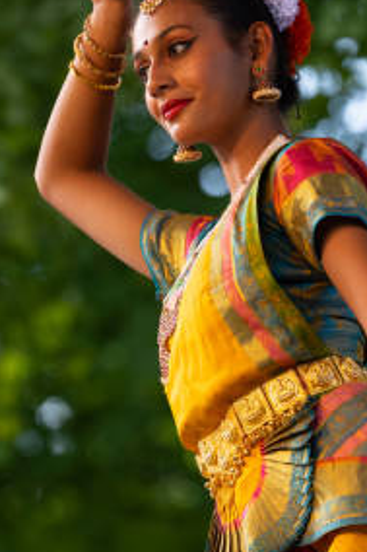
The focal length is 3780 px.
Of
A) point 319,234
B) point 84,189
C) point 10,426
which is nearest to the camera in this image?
point 319,234

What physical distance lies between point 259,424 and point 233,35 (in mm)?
682

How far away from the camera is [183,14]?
537 cm

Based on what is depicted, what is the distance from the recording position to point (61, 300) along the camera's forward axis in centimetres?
1760

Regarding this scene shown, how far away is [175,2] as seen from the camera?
540 cm

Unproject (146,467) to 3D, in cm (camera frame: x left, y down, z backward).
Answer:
(19, 96, -1907)

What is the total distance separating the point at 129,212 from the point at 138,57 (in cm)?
42

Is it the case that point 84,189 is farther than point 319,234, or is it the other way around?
point 84,189

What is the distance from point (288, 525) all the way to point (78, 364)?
529 inches

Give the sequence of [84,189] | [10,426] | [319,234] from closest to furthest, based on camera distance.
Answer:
[319,234], [84,189], [10,426]

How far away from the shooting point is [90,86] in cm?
588

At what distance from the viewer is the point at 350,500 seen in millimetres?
4747

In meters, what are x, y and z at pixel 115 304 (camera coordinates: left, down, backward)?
(0.32, 0.13, -17.74)

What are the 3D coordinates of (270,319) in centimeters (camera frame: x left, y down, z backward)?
(-11, 6, -493)

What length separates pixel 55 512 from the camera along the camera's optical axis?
64.0ft

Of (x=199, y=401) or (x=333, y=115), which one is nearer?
(x=199, y=401)

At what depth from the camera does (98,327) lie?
18116 mm

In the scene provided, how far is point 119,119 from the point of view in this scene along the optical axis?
1811cm

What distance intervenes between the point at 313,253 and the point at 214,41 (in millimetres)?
629

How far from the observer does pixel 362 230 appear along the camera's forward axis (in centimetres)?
473

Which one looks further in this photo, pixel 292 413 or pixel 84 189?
pixel 84 189

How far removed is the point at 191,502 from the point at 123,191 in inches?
522

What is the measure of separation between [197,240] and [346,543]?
84 cm
